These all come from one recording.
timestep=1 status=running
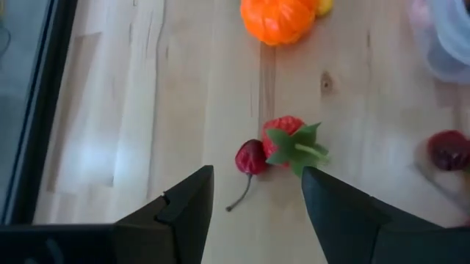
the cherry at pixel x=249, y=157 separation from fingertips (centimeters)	4.6
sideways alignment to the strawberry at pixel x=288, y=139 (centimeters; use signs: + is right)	+1.9
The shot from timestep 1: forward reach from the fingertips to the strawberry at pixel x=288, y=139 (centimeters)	3.0
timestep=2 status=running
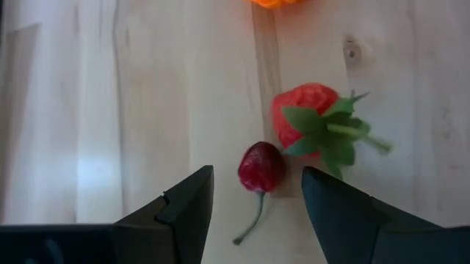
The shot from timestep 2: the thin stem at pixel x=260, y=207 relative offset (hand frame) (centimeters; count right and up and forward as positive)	[+0.2, -2.1, +0.4]
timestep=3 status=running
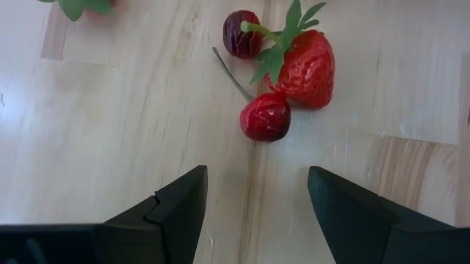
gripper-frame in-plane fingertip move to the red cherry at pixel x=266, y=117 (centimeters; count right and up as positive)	[+0.3, +2.7]
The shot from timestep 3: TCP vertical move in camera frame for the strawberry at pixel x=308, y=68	up
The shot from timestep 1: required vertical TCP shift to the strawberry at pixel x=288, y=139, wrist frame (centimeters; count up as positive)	+0.6
